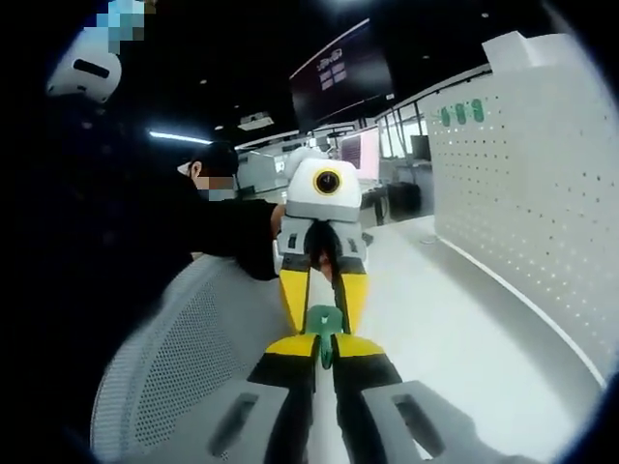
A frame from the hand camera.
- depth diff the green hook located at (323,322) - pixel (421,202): -2.28 metres
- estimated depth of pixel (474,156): 0.29 metres
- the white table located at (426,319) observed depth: 0.27 metres
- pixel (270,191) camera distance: 5.97 metres
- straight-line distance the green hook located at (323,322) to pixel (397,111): 5.59 metres
